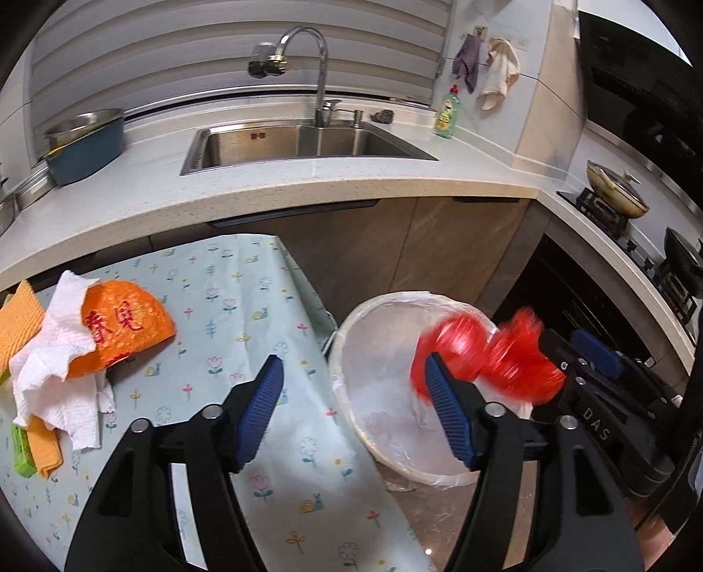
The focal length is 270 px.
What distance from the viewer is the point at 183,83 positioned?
555 millimetres

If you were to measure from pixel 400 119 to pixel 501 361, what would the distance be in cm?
104.2

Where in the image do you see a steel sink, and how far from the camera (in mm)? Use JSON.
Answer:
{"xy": [303, 141], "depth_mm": 770}

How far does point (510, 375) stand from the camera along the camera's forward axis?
194mm

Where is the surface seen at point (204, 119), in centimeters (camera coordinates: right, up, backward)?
(-46.8, 52.5, -64.3)

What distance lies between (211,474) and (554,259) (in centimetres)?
96.0

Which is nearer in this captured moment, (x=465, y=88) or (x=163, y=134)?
(x=163, y=134)

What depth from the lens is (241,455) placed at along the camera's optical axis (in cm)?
6.5

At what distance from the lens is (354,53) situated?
0.715m

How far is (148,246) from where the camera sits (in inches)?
13.47

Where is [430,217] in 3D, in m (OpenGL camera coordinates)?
(0.177, 0.154, -0.580)

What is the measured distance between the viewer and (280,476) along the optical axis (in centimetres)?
16.8

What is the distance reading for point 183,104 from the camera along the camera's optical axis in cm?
61.0

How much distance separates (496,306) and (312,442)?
100.5 centimetres

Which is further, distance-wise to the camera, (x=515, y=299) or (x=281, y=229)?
(x=515, y=299)

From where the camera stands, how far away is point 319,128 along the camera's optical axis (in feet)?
2.440

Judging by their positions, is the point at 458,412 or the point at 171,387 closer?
the point at 458,412

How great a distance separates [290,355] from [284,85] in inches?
35.58
